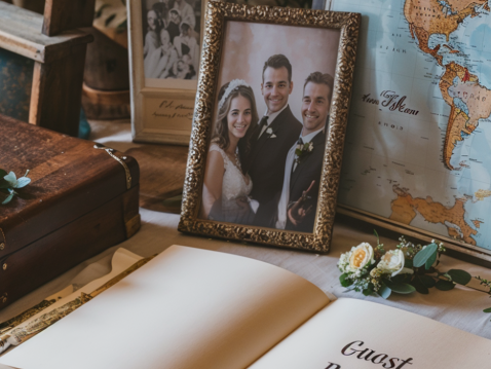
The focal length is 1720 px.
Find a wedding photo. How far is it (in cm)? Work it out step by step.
Location: (271, 125)
Edges: (255, 228), (288, 9)
Size in the image = √((288 - 255)² + (228 - 9)²) = 221 px
True size ≈ 21.6 cm
Distance = focal length · true size / size in the image = 1720 · 21.6 / 221 = 168.1 cm
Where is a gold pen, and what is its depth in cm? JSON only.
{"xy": [15, 334], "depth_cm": 154.0}
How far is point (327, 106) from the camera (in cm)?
167.0
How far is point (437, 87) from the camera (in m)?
1.642
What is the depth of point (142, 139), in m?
1.866
